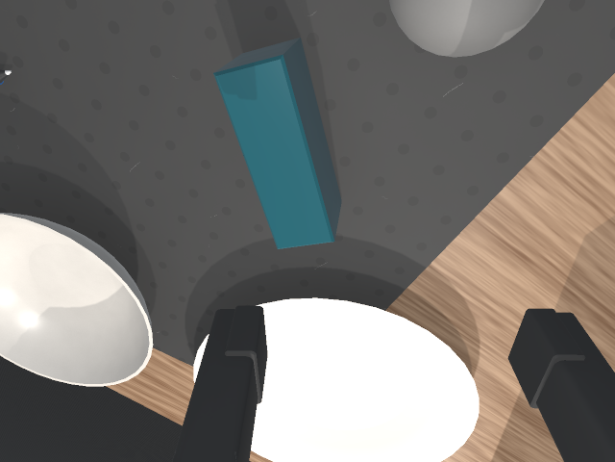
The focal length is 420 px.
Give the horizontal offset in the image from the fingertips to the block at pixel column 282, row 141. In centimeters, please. left: 4.1 centimeters
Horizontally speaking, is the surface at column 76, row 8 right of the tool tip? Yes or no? no
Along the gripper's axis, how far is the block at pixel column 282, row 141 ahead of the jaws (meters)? around 0.108 meters
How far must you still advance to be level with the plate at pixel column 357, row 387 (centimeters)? around 14.7 centimeters
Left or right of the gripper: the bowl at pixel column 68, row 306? left
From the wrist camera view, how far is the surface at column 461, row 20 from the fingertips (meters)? around 0.120 meters
